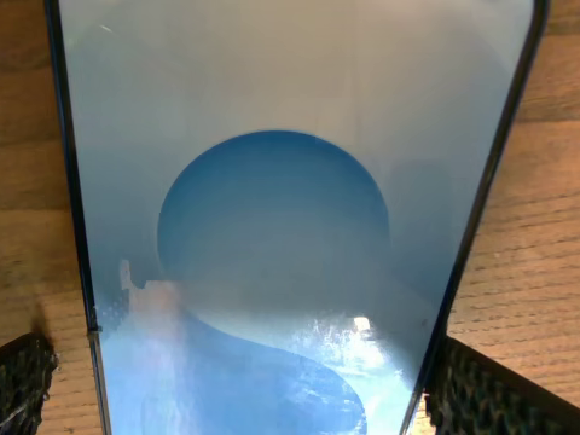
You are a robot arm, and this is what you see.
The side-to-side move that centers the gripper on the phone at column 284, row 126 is 0.3 inches right.
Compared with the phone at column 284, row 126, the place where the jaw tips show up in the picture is lower.
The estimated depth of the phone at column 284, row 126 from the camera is 2.8 inches.
